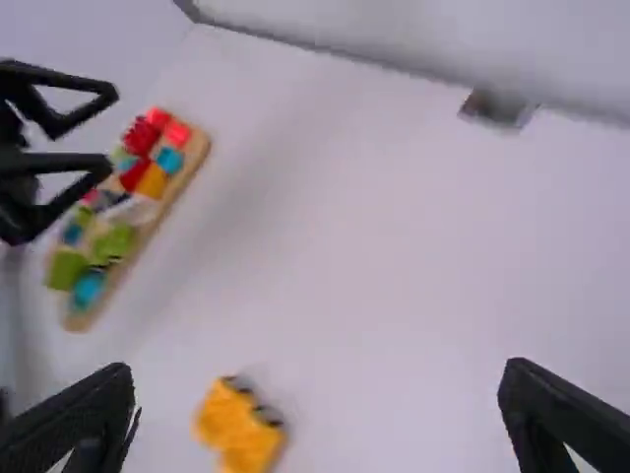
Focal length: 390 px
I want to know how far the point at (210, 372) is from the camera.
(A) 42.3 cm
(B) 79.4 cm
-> A
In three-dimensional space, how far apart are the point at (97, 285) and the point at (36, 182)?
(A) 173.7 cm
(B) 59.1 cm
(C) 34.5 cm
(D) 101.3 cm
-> C
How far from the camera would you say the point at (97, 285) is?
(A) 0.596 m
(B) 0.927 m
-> A
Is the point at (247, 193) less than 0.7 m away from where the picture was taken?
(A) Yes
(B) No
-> A
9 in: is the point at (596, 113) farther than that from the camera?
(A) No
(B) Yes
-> B
